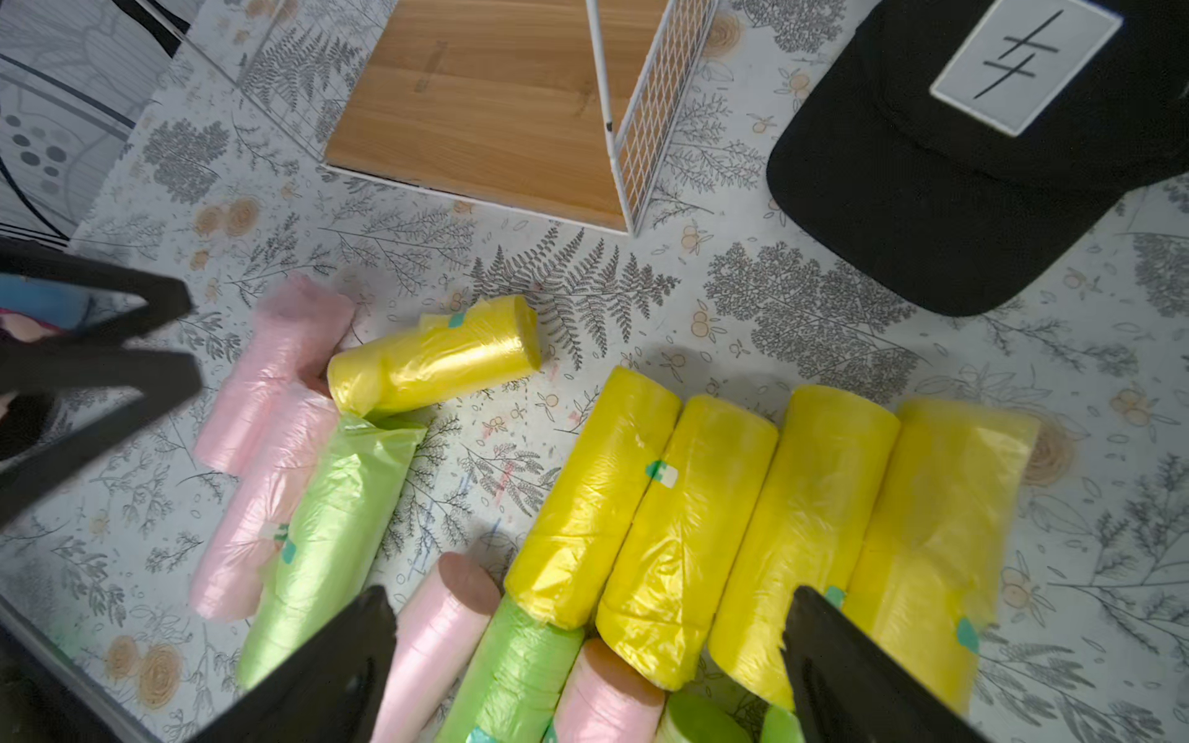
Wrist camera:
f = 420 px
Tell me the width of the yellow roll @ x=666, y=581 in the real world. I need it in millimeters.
52 mm or so.
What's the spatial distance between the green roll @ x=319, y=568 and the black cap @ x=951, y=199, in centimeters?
Roughly 41 cm.
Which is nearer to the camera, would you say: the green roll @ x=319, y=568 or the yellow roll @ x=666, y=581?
The yellow roll is the nearer one.
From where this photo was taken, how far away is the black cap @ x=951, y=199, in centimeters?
Maybe 23 cm.
